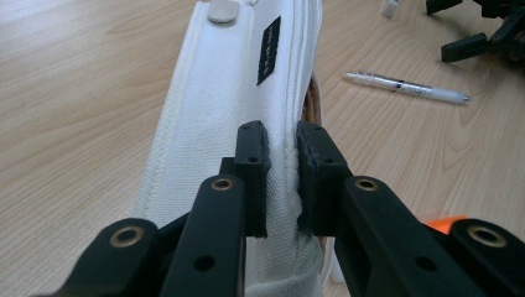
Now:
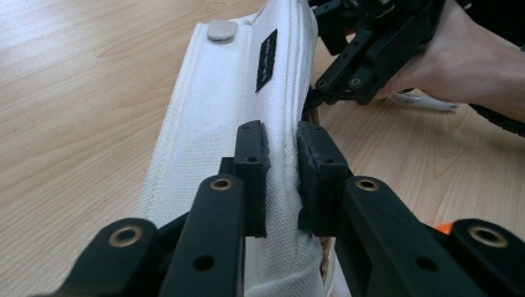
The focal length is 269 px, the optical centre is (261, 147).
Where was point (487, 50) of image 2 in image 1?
moved
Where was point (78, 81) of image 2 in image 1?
[87, 57]
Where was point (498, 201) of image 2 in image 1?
[506, 196]
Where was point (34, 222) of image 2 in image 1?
[44, 197]
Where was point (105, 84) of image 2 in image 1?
[114, 62]
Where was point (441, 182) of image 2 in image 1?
[449, 175]
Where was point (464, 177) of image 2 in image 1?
[473, 171]
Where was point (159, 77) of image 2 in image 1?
[168, 57]
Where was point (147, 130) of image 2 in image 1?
[157, 111]
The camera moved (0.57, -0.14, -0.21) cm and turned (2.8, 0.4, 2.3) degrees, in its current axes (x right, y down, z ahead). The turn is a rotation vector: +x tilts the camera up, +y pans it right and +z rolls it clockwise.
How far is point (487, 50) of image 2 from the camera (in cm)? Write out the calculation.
Same point in image 1: it moved, so can't triangulate
Depth by eye ~ 18.6 cm
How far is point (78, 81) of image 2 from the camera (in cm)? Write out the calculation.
Same point in image 1: (87, 57)
Lens distortion: small
Corrected for the turn = (87, 57) rotated by (-2.8, -0.4, -2.3) degrees = (84, 78)
Parallax in x = 84 - 78 = 6 px, too small to triangulate
Depth by eye ~ 20.9 cm
